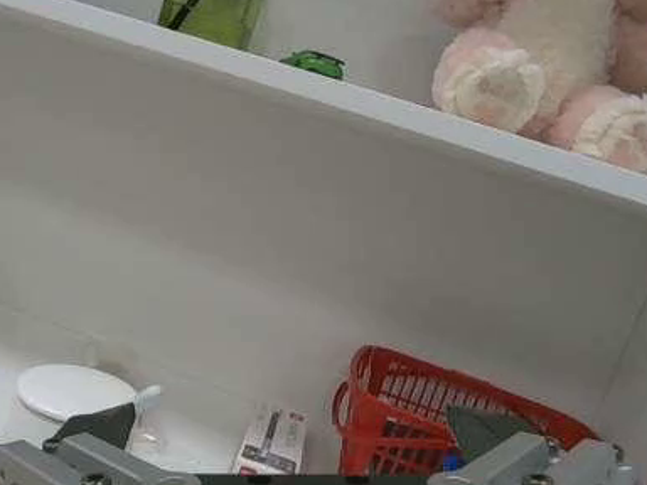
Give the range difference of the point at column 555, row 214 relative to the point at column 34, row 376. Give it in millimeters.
266 mm.

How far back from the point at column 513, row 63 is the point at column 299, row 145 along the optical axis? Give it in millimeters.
233 mm.

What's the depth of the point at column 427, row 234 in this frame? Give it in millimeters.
696 mm.

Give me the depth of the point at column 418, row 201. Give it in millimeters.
693 mm.

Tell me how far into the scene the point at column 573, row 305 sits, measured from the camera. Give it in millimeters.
690 mm.

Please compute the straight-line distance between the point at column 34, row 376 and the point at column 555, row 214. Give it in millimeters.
509 mm.

